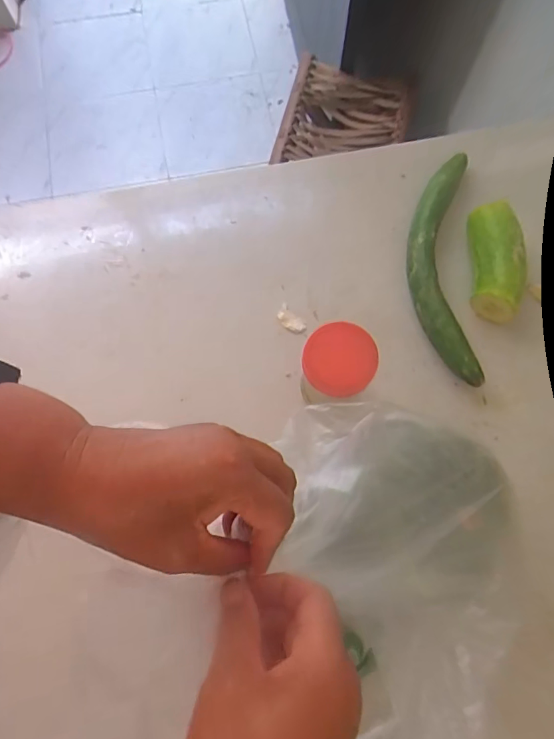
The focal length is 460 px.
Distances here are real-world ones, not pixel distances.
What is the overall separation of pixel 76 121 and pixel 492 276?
1205 millimetres

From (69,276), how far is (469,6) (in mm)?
962

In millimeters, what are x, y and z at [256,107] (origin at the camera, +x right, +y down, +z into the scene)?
(-59, -738, 1294)

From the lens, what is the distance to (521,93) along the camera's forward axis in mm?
896

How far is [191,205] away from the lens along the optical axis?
550 mm

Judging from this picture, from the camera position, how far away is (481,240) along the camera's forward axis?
0.497 meters

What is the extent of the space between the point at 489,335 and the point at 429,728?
1.248 feet

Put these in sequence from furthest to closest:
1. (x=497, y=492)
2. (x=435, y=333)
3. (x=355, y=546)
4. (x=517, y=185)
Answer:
(x=517, y=185)
(x=435, y=333)
(x=497, y=492)
(x=355, y=546)

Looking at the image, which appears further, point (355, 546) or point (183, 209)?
point (183, 209)

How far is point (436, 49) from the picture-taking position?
0.972 m

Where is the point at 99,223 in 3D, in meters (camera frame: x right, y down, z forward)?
(-0.210, -0.173, 0.544)

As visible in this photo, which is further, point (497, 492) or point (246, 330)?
point (246, 330)

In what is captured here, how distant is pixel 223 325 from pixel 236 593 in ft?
1.058

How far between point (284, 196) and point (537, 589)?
503 millimetres

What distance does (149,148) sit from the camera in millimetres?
1192

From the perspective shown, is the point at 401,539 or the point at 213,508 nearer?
the point at 213,508

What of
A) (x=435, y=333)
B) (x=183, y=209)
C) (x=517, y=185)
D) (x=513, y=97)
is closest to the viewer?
(x=435, y=333)

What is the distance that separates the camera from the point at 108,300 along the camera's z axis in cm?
52.6

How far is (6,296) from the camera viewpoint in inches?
20.54

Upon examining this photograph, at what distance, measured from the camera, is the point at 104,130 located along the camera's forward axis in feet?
4.006

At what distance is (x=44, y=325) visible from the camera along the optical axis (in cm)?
51.8

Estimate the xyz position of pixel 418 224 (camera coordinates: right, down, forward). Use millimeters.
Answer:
(163, -167, 527)

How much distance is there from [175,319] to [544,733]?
0.523 metres
